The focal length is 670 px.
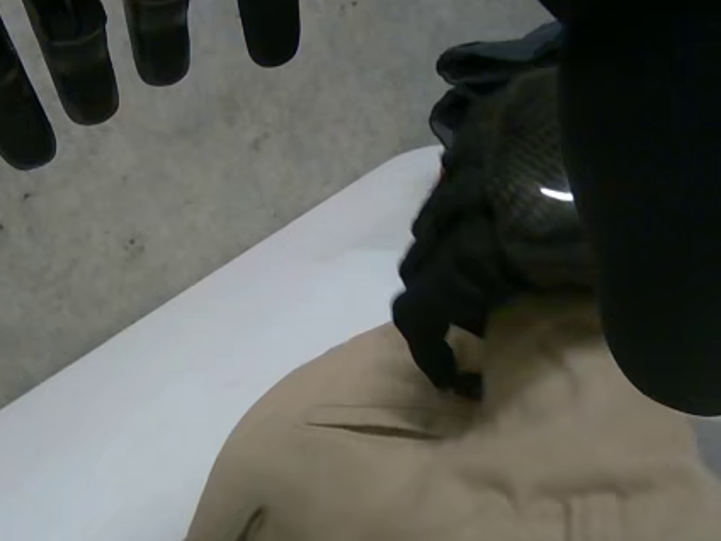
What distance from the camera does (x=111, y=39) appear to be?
67.4 centimetres

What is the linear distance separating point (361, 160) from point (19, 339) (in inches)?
19.89

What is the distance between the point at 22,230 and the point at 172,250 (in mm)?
164

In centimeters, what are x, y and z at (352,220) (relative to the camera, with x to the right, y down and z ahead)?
(-1.0, -5.5, 76.1)

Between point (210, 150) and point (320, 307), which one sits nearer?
point (320, 307)

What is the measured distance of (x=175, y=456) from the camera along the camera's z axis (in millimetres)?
416

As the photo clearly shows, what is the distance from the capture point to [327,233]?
74.8 cm

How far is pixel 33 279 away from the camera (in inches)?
24.74

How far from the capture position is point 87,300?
66.8 centimetres

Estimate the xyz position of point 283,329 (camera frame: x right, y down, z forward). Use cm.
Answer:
(-6.4, 4.8, 54.4)

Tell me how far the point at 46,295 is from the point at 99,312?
0.058 meters

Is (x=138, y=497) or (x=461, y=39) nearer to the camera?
(x=138, y=497)

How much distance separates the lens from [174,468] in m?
0.404

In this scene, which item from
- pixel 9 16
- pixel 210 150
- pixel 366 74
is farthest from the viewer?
pixel 366 74

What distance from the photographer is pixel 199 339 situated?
58.9cm

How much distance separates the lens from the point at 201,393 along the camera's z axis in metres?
0.485

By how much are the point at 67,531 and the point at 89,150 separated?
0.414 m

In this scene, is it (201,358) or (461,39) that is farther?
(461,39)

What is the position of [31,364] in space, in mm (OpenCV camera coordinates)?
(-327, 93, 629)

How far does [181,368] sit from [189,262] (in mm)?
233

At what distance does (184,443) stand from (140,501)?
0.175ft

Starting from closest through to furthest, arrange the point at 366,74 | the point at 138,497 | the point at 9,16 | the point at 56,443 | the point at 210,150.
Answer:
the point at 138,497, the point at 56,443, the point at 9,16, the point at 210,150, the point at 366,74

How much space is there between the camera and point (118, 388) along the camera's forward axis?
1.801ft
